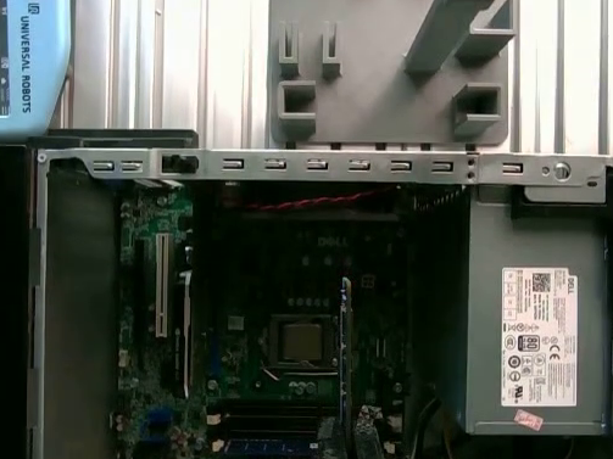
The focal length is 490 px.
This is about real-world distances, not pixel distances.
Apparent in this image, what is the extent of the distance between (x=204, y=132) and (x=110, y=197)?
9.7cm

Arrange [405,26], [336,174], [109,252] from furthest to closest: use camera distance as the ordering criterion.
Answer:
[405,26]
[109,252]
[336,174]

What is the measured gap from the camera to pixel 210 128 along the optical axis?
0.427 metres

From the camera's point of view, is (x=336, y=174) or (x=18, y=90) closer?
(x=336, y=174)

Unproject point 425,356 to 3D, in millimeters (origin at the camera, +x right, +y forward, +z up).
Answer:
(92, 366, -98)

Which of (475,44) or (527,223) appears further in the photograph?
(475,44)

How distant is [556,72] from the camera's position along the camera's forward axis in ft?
1.396

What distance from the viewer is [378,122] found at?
0.421 meters

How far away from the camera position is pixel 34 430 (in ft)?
0.838

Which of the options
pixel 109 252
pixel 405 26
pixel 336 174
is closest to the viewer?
pixel 336 174

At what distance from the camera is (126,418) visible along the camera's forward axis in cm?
39.6

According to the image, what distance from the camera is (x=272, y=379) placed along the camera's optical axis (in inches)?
15.78

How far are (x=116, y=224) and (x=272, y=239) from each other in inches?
5.20

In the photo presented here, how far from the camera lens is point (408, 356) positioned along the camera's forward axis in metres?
0.407

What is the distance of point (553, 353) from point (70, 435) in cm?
29.8

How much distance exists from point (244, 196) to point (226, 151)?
1.13 inches

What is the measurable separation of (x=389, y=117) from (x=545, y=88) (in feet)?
0.466

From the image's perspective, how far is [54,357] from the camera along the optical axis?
288 millimetres

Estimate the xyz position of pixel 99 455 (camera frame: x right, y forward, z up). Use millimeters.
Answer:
(-161, 369, -176)

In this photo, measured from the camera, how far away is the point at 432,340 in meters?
0.348

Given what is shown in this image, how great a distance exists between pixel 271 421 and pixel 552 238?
262mm

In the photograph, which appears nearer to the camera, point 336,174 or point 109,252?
point 336,174

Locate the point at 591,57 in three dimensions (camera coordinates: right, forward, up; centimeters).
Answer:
(25.3, 42.6, 15.2)
